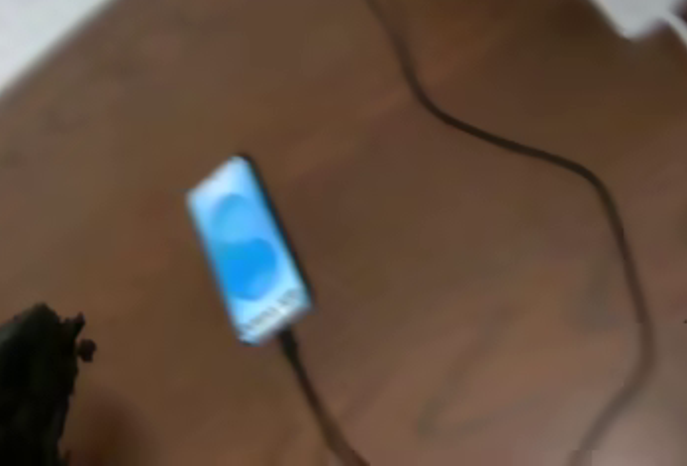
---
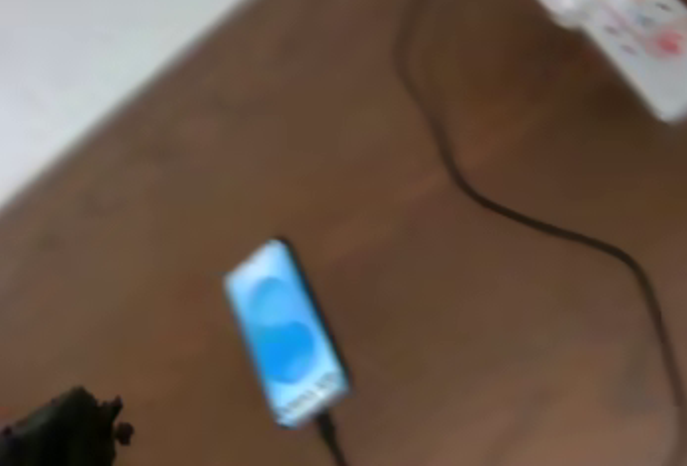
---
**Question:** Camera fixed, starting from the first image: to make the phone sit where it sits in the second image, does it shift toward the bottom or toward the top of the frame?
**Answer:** Toward the bottom.

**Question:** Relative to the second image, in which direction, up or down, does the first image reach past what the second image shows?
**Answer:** Down.

